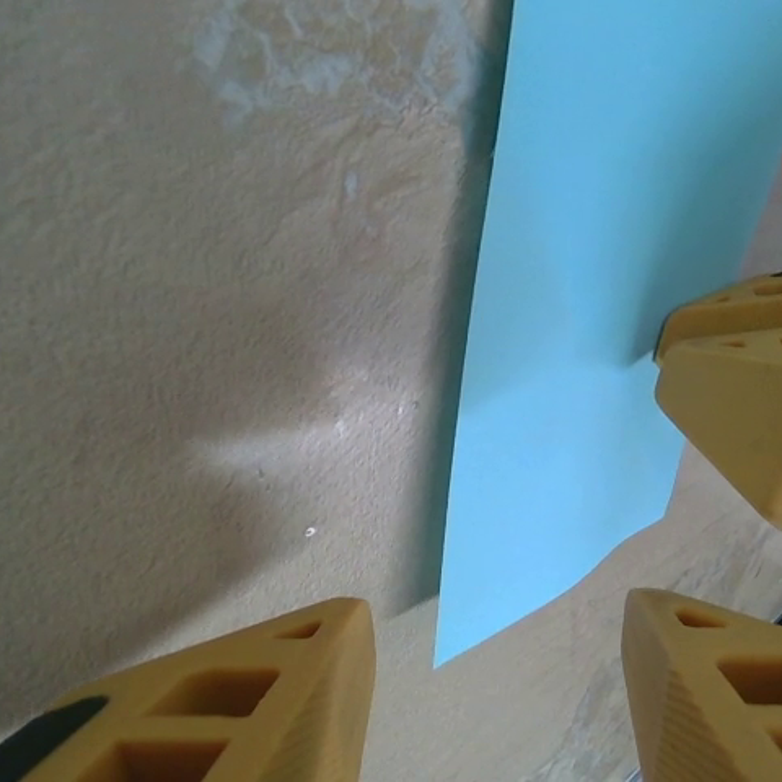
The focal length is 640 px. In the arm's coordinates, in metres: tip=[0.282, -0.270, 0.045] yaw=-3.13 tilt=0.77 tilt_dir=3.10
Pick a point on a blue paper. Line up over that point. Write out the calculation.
Blue paper: at (647, 109)
Going straight down, the gripper lands at: (376, 523)
Offset right in the image: about 0.065 m
Offset up in the image: about 0.065 m
Image right, in the arm's axes = (cos(yaw), sin(yaw)) = (cos(-3.13), sin(-3.13)) = (-1.000, -0.012)
Image up, in the arm's axes = (-sin(yaw), cos(yaw)) = (0.012, -1.000)
Move = offset right * image right + offset up * image up = 0.065 * (-1.000, -0.012) + 0.065 * (0.012, -1.000) = (-0.064, -0.066) m
Target = tip + move = (0.282, -0.270) + (-0.064, -0.066) = (0.218, -0.336) m
Length of the move = sqrt((-0.064)^2 + (-0.066)^2) = 0.092 m
Lined up before moving (within 0.02 m)? 0.092 >= 0.02, so no
